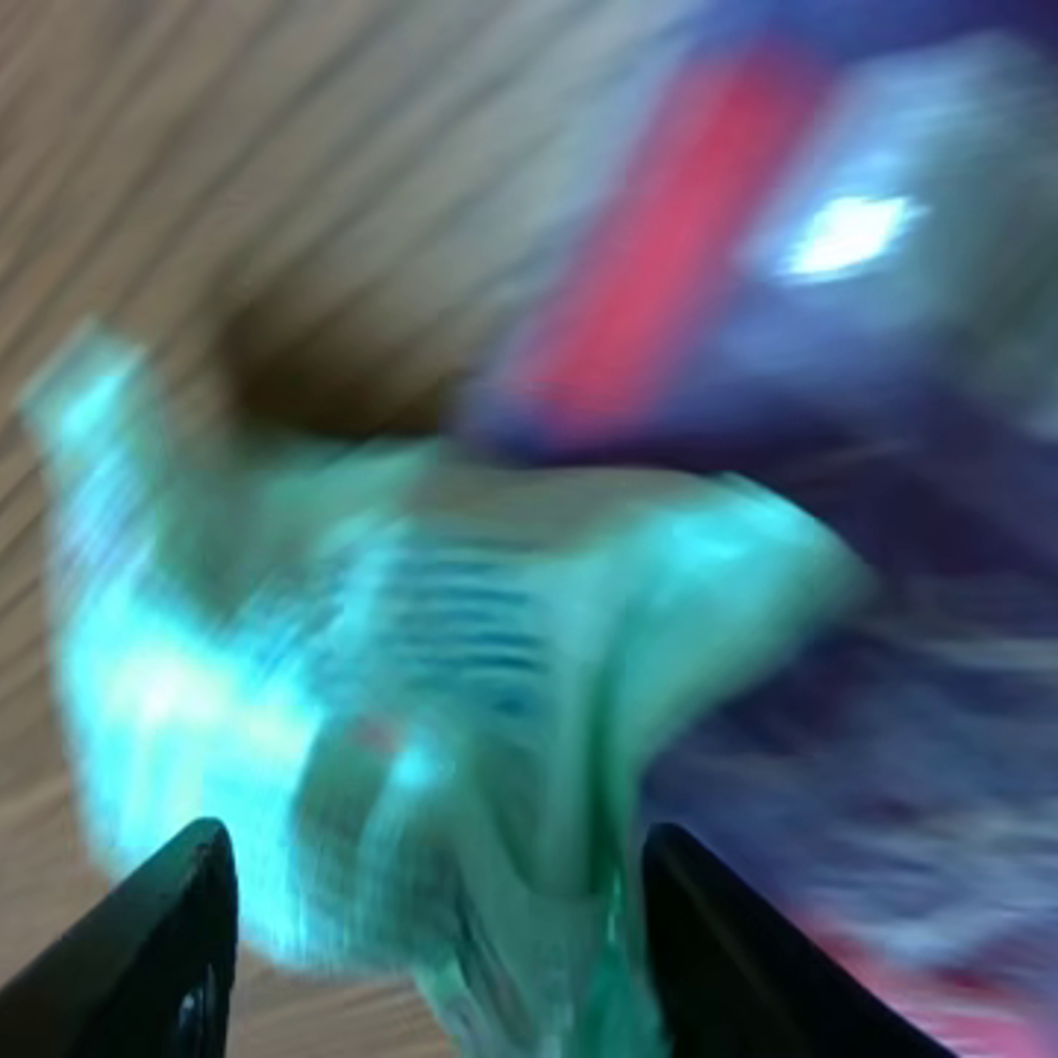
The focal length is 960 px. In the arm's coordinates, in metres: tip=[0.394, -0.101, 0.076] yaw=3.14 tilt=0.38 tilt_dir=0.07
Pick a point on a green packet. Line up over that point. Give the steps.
Green packet: at (395, 645)
Going straight down, the gripper lands at: (563, 621)
Offset right in the picture ≈ -0.025 m
Offset up in the picture ≈ -0.007 m
Picture right, in the arm's axes = (cos(yaw), sin(yaw)) = (cos(3.14), sin(3.14)) = (-1.000, 0.002)
Picture up, in the arm's axes = (-sin(yaw), cos(yaw)) = (-0.002, -1.000)
Move = offset right · picture right + offset up · picture up = -0.025 · (-1.000, 0.002) + (-0.007) · (-0.002, -1.000) = (0.025, 0.007) m
Target = tip + move = (0.394, -0.101) + (0.025, 0.007) = (0.419, -0.094) m
Length of the move = √(0.025² + 0.007²) = 0.026 m
Lined up before moving (within 0.02 m)? 0.026 ≥ 0.02, so no
